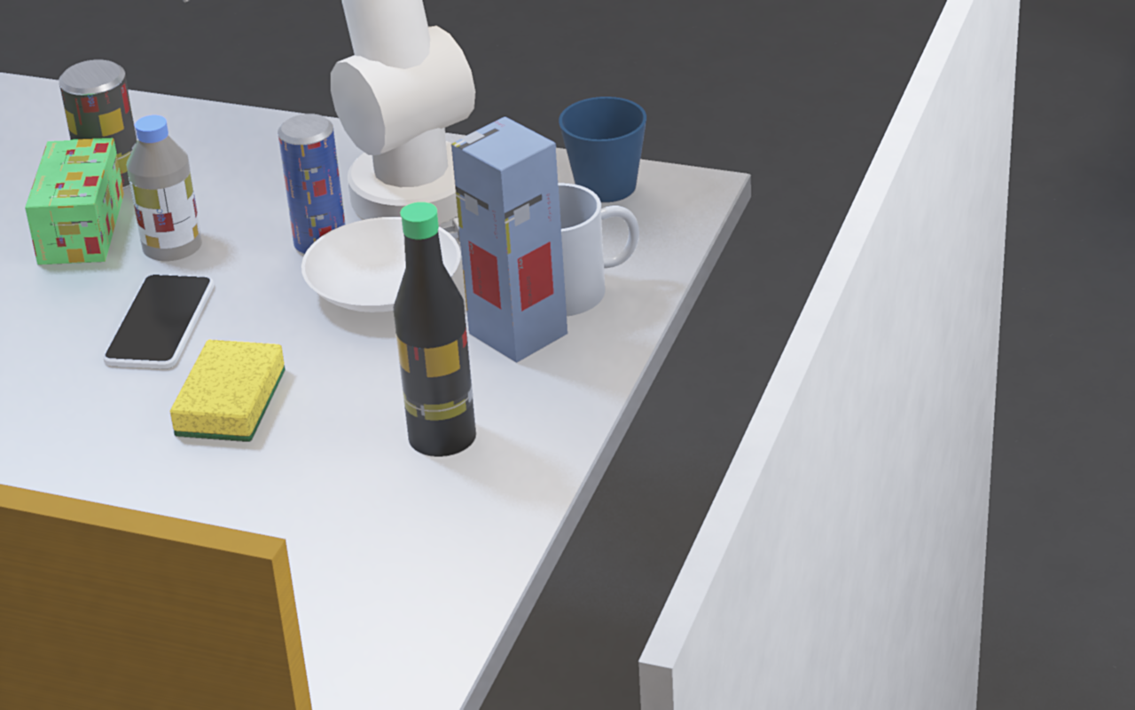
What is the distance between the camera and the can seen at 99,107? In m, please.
2.42 m
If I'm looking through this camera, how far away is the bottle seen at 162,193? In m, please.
2.33 m
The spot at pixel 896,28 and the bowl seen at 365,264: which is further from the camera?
the spot at pixel 896,28
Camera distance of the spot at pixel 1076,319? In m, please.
3.41 m
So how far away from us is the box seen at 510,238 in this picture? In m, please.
2.13 m
